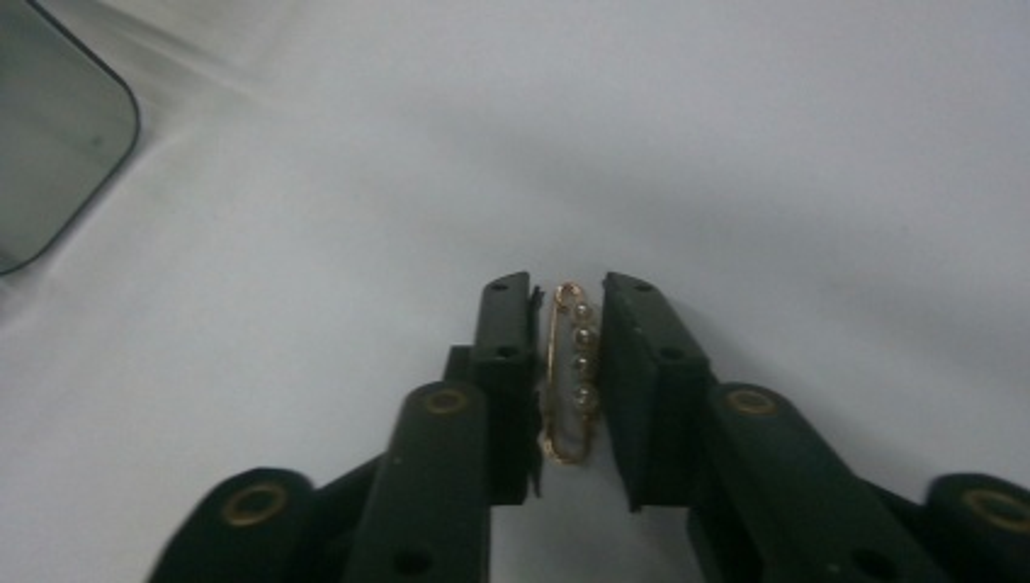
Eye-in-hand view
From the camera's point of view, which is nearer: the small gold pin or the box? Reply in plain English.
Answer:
It's the small gold pin.
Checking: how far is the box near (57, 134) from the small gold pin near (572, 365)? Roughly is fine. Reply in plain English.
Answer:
Just about 16 cm.
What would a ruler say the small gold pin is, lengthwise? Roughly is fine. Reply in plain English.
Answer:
3 cm end to end.
